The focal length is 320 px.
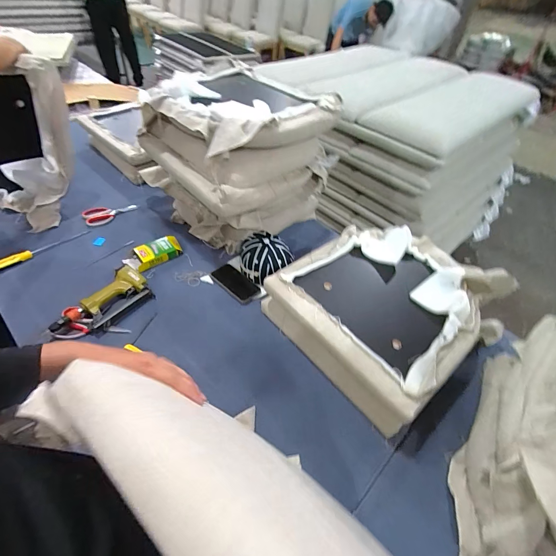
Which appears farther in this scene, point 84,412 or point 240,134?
point 240,134

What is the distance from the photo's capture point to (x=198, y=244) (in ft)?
3.517

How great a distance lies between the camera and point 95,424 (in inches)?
12.09

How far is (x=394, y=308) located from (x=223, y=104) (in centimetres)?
72.7

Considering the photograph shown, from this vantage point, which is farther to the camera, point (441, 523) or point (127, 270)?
point (127, 270)

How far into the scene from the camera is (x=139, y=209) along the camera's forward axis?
121.9cm

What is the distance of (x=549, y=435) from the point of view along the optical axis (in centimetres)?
42.2

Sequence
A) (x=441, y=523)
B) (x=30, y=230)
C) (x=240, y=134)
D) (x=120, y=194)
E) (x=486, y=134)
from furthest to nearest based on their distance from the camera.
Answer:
1. (x=486, y=134)
2. (x=120, y=194)
3. (x=30, y=230)
4. (x=240, y=134)
5. (x=441, y=523)

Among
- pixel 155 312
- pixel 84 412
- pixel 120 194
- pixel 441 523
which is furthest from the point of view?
pixel 120 194

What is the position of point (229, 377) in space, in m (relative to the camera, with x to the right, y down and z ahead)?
(-0.121, 0.250, 0.795)

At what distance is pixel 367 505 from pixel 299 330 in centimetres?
39.9

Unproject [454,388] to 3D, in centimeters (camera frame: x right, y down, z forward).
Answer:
(44.9, 27.9, 80.5)

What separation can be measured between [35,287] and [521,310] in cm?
268.3

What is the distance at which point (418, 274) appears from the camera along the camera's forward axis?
0.877 m

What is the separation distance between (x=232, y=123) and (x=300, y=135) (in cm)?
22.0

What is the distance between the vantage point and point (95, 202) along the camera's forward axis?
1.219m

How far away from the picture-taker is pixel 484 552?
56.1 centimetres

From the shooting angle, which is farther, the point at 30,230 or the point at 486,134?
the point at 486,134

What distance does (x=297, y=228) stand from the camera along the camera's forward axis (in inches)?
47.26

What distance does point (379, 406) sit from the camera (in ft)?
2.245

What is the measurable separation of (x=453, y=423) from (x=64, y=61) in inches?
112.49

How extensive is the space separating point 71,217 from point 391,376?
1162mm

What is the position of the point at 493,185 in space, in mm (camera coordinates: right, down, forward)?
(1320, -567, 1940)
